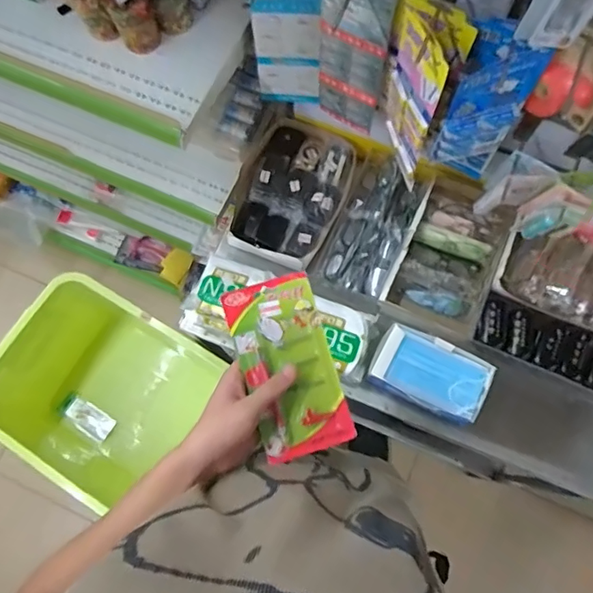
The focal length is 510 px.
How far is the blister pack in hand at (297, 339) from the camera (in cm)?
55.6
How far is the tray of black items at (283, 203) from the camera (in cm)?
100.7
